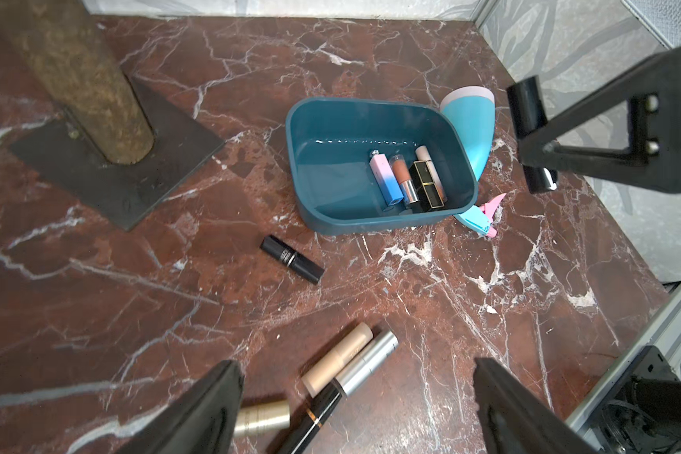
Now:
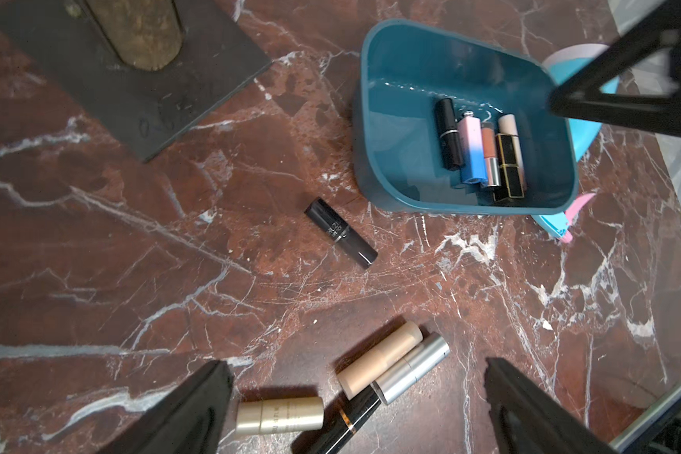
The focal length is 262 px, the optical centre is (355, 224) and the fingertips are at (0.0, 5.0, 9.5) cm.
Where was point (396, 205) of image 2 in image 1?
[333, 229]
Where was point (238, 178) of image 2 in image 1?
[203, 231]
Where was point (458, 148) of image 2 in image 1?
[376, 179]
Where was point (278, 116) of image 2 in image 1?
[233, 180]
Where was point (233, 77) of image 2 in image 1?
[195, 157]
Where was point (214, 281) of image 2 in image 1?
[188, 315]
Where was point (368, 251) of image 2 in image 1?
[315, 270]
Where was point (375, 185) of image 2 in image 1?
[311, 217]
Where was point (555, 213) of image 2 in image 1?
[466, 210]
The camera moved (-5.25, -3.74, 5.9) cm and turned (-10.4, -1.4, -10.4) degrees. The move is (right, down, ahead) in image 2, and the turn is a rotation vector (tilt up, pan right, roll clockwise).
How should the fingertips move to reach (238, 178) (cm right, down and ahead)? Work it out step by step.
Same point in image 1: (203, 231)
Lens distortion: small
Without the rotation = (203, 231) rotated by (10.4, 1.4, 10.4) degrees = (214, 156)
Disparity in x = 214 − 238 = -24 px
Pixels from centre = 214 − 355 = -141 px
Depth = (focal length × move right − pixels from centre × move ahead) ÷ disparity = (262 × (-5.25) − (-141) × 5.9) ÷ (-24) = (-1375.5 − (-831.9)) ÷ (-24) = -543.6 ÷ (-24) = 22.7 cm
Right of the camera ≈ -10.2 cm
Down from the camera ≈ -3.7 cm
Offset = (right, down, depth) − fingertips = (-10.2, -3.7, 22.7) − (0.0, 5.0, 9.5) = (-10.2, -8.7, 13.2) cm
Between the fingers? no
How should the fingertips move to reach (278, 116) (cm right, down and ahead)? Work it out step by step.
Same point in image 1: (233, 180)
Lens distortion: small
Without the rotation = (233, 180) rotated by (10.4, 1.4, 10.4) degrees = (249, 108)
Disparity in x = 249 − 278 = -29 px
Pixels from centre = 249 − 355 = -106 px
Depth = (focal length × move right − pixels from centre × move ahead) ÷ disparity = (262 × (-5.25) − (-106) × 5.9) ÷ (-29) = (-1375.5 − (-625.4)) ÷ (-29) = -750.1 ÷ (-29) = 25.9 cm
Right of the camera ≈ -7.7 cm
Down from the camera ≈ -10.0 cm
Offset = (right, down, depth) − fingertips = (-7.7, -10.0, 25.9) − (0.0, 5.0, 9.5) = (-7.7, -15.0, 16.4) cm
Between the fingers? no
